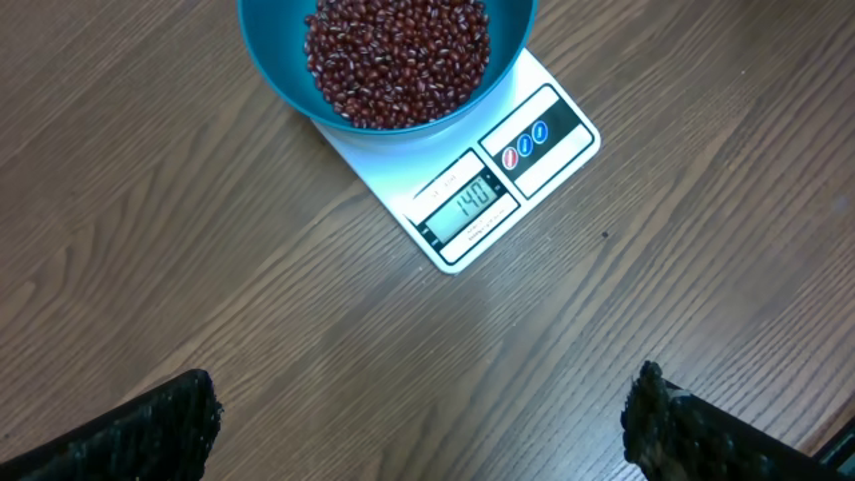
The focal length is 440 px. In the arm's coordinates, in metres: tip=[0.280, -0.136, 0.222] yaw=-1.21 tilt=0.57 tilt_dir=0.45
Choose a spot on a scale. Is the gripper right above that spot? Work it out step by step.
Scale: pixel (536, 134)
Where the gripper would land: (443, 320)
Offset right in the picture: about 0.066 m
Offset up in the picture: about 0.135 m
Picture right, in the arm's axes = (cos(yaw), sin(yaw)) = (cos(-1.21), sin(-1.21)) = (0.353, -0.936)
Picture up, in the arm's axes = (-sin(yaw), cos(yaw)) = (0.936, 0.353)
Move = offset right * picture right + offset up * picture up = 0.066 * (0.353, -0.936) + 0.135 * (0.936, 0.353) = (0.150, -0.014) m
Goal = tip + move = (0.280, -0.136) + (0.150, -0.014) = (0.430, -0.150) m
Length of the move = sqrt(0.150^2 + (-0.014)^2) = 0.151 m
Lined up (within 0.02 m)? 0.151 >= 0.02, so no
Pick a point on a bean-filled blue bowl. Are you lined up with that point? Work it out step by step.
Bean-filled blue bowl: pixel (267, 54)
Where the gripper would land: (443, 320)
Offset right in the picture: about -0.103 m
Offset up in the picture: about 0.160 m
Picture right, in the arm's axes = (cos(yaw), sin(yaw)) = (cos(-1.21), sin(-1.21)) = (0.353, -0.936)
Picture up, in the arm's axes = (-sin(yaw), cos(yaw)) = (0.936, 0.353)
Move = offset right * picture right + offset up * picture up = -0.103 * (0.353, -0.936) + 0.160 * (0.936, 0.353) = (0.113, 0.153) m
Goal = tip + move = (0.280, -0.136) + (0.113, 0.153) = (0.393, 0.017) m
Length of the move = sqrt(0.113^2 + 0.153^2) = 0.190 m
Lined up (within 0.02 m)? 0.190 >= 0.02, so no
